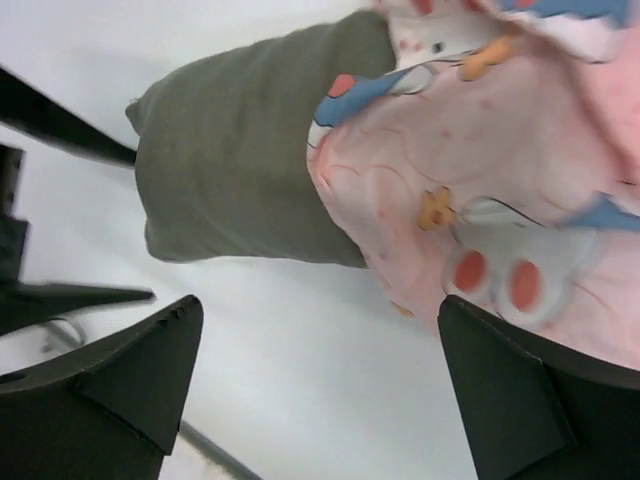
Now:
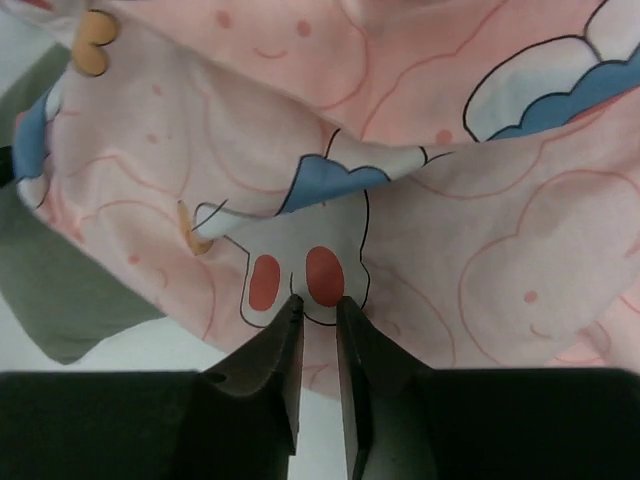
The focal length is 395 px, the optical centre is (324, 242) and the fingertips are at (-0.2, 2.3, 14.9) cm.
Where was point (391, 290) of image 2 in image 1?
[587, 313]
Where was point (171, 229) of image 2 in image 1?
[409, 203]
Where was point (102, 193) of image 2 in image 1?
[378, 155]
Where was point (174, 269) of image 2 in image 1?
[403, 233]
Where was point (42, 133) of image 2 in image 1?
[371, 99]
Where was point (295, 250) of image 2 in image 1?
[505, 257]
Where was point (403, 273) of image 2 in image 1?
[609, 302]
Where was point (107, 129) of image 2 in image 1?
[419, 113]
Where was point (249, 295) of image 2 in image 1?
[454, 275]
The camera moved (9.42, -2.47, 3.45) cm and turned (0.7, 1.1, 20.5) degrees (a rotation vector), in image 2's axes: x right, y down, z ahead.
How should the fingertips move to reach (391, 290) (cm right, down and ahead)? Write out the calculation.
In image 1: (587, 313)
Lens distortion: small
Without the rotation = (587, 313) rotated by (-0.7, -1.1, -20.5) degrees = (585, 223)
Shift in x = 585 − 391 = 194 px
Pixels from centre = 585 − 324 = 261 px
Depth = (focal length × move right − pixels from centre × move ahead) / shift = (395 × 9.42 − 261 × 3.45) / 194 = (3720.9 − 900.45) / 194 = 2820.45 / 194 = 14.5 cm
Right of the camera = (x − centre x) × depth / focal length = (391 − 324) × 14.5 / 395 = 2.5 cm
Down from the camera = (y − centre y) × depth / focal length = (290 − 242) × 14.5 / 395 = 1.8 cm
Offset = (right, down, depth) − fingertips = (2.5, 1.8, 14.5) − (-0.2, 2.3, 14.9) = (2.7, -0.5, -0.4) cm
If I closed now, would that point be between the fingertips? maybe
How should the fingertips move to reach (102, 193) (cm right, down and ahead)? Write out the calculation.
In image 1: (378, 155)
Lens distortion: small
Without the rotation = (378, 155) rotated by (-0.7, -1.1, -20.5) degrees = (337, 148)
Shift in x = 337 − 102 = 235 px
Pixels from centre = 337 − 324 = 13 px
Depth = (focal length × move right − pixels from centre × move ahead) / shift = (395 × 9.42 − 13 × 3.45) / 235 = (3720.9 − 44.85) / 235 = 3676.05 / 235 = 15.6 cm
Right of the camera = (x − centre x) × depth / focal length = (102 − 324) × 15.6 / 395 = -8.8 cm
Down from the camera = (y − centre y) × depth / focal length = (193 − 242) × 15.6 / 395 = -1.9 cm
Offset = (right, down, depth) − fingertips = (-8.8, -1.9, 15.6) − (-0.2, 2.3, 14.9) = (-8.6, -4.2, 0.7) cm
If I closed now, would that point be between the fingertips? no
